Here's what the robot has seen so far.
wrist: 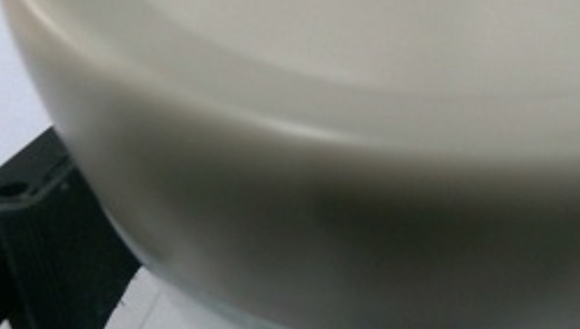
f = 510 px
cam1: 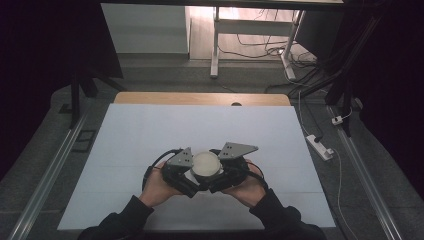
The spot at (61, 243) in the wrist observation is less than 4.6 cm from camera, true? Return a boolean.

false

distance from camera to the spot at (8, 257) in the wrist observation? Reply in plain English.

7.4 cm, roughly.

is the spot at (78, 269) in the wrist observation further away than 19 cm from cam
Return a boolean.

false

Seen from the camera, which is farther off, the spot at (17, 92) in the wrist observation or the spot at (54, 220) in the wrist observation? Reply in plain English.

Looks like the spot at (17, 92) in the wrist observation.

